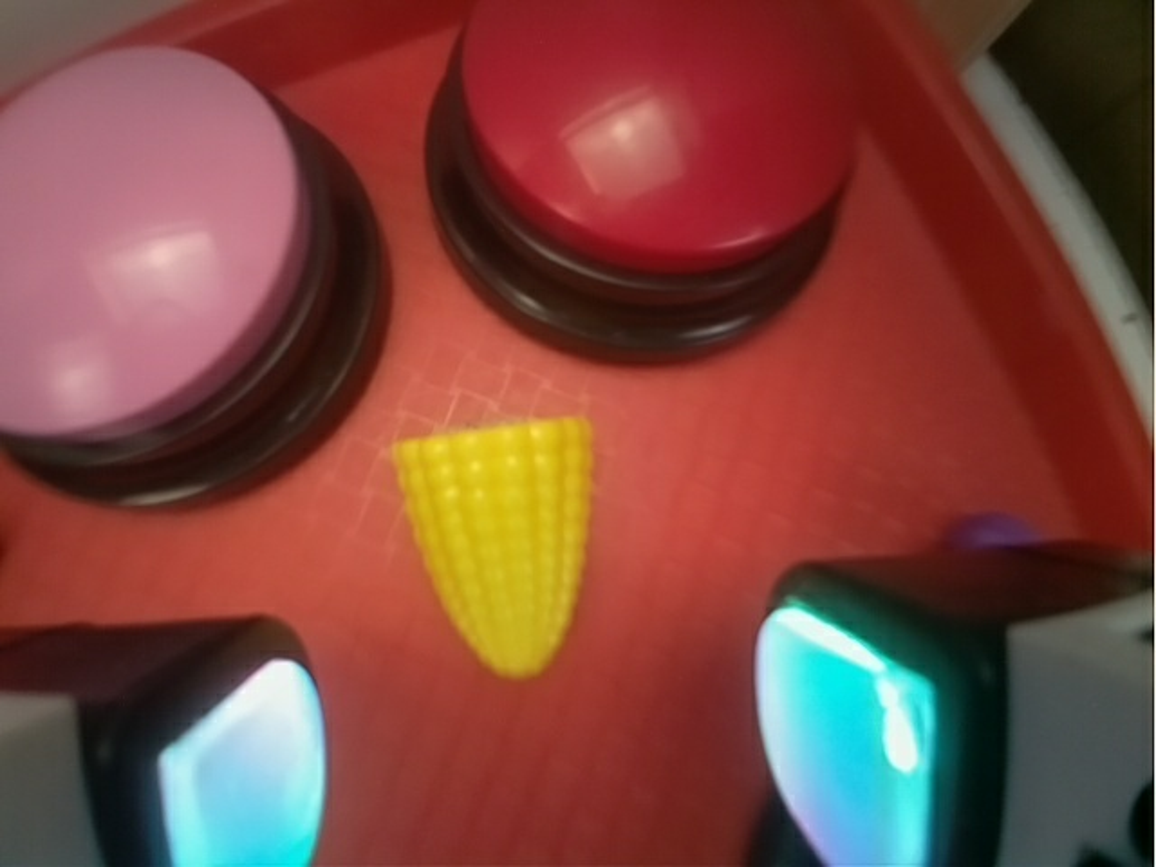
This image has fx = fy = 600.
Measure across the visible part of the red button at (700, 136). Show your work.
Physical size ≈ 6.5 cm
Endpoints: (474, 136), (853, 136)
Size in the image = 853 - 474 = 379 px
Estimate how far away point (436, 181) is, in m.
0.113
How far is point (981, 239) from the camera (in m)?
0.126
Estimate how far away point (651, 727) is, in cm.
11.1
